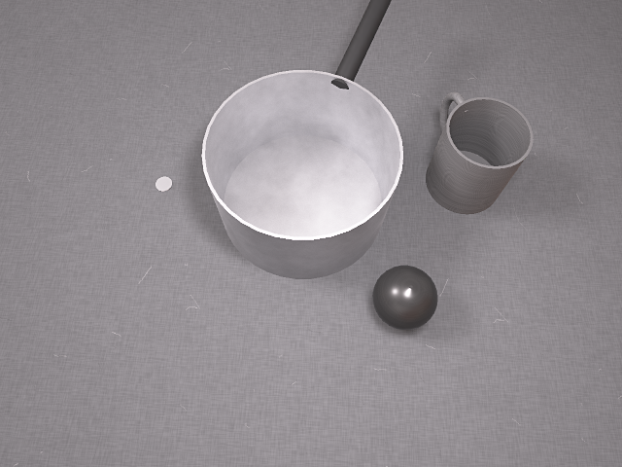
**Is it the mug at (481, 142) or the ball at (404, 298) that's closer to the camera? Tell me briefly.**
The ball, I think.

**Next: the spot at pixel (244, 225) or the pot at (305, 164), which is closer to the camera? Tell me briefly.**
The spot at pixel (244, 225) is in front.

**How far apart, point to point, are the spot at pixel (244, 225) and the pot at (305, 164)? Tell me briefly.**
approx 18.1 cm

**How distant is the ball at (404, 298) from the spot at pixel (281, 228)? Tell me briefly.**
Roughly 17.3 cm in a straight line.

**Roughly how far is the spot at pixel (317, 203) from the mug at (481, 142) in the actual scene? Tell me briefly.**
21.2 cm or so.

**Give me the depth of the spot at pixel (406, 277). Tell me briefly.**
I'd estimate 51.3 cm.

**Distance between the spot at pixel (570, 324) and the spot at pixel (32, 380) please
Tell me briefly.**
I get 57.0 cm.

